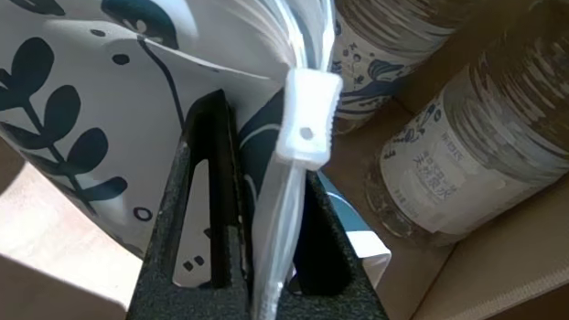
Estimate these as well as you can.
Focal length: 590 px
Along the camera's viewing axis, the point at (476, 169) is 30.7 centimeters out.
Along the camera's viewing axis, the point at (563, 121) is 28.1 centimeters out.
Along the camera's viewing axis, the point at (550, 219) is 29.2 centimeters out.
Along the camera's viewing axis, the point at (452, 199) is 32.5 centimeters out.
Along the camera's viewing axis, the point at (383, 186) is 35.3 centimeters out.
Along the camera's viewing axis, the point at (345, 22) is 31.8 centimeters out.
